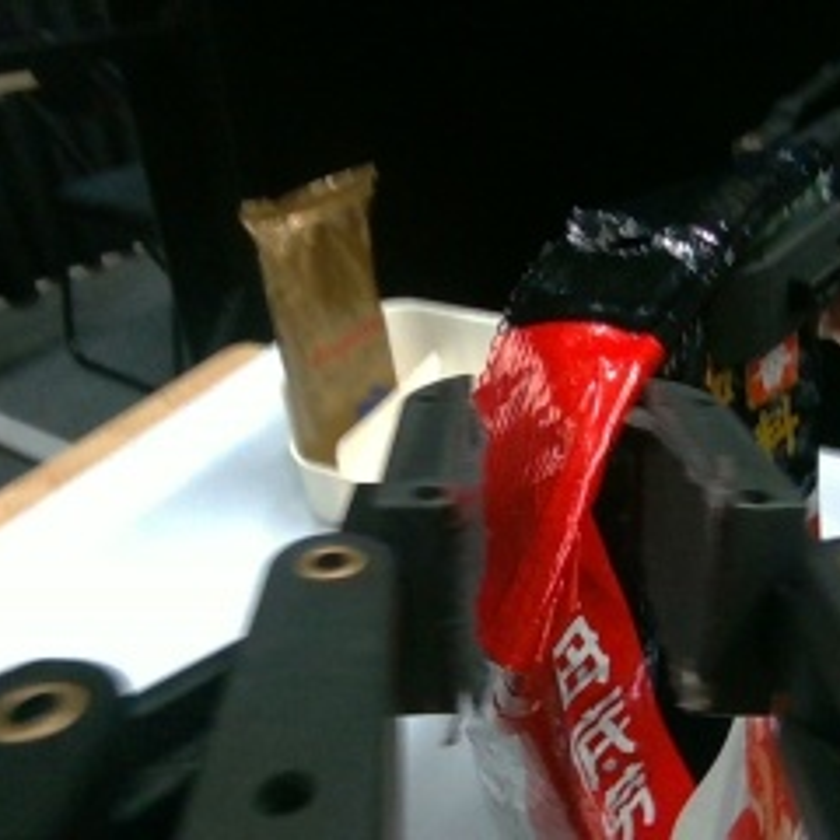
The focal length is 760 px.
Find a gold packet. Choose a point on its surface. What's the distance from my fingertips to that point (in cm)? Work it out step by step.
Where the fingertips would meet: pixel (551, 471), depth ~ 11.4 cm
Gold packet: pixel (309, 225), depth ~ 40.4 cm
Forward = object depth - fingertip depth = 40.4 - 11.4 = 29.0 cm
Right of the fingertips ~ -10.4 cm
Down from the fingertips ~ -11.1 cm
Straight-line distance = sqrt(forward**2 + right**2 + down**2) = sqrt(29.0**2 + (-10.4)**2 + (-11.1)**2) = 32.7 cm
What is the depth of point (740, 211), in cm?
16.4
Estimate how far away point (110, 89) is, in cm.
154.9
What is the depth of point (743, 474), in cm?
8.0
